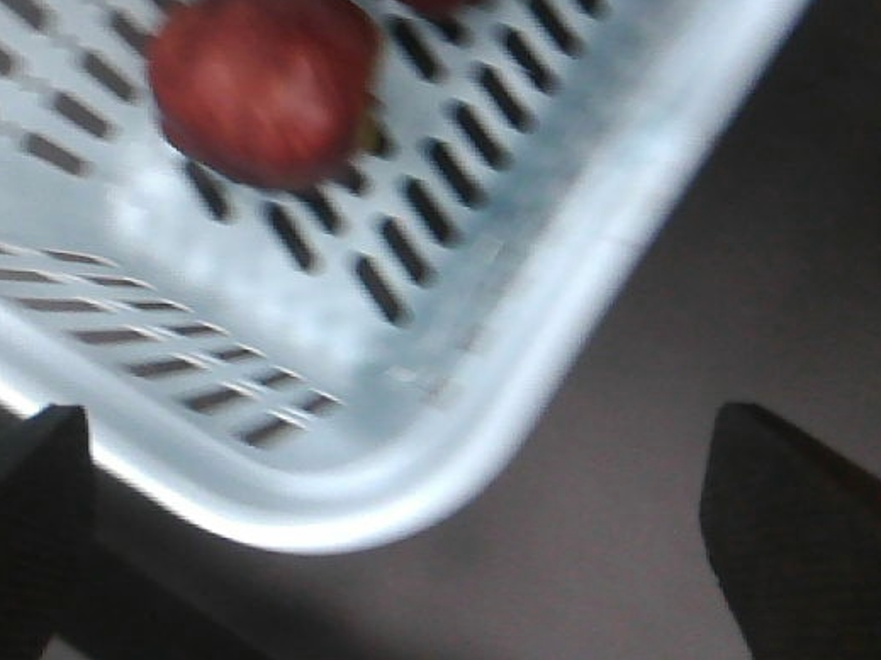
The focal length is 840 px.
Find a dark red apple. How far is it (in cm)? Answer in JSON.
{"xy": [260, 70], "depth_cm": 27.6}
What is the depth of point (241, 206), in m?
0.323
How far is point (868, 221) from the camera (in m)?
0.331
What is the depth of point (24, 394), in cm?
19.0
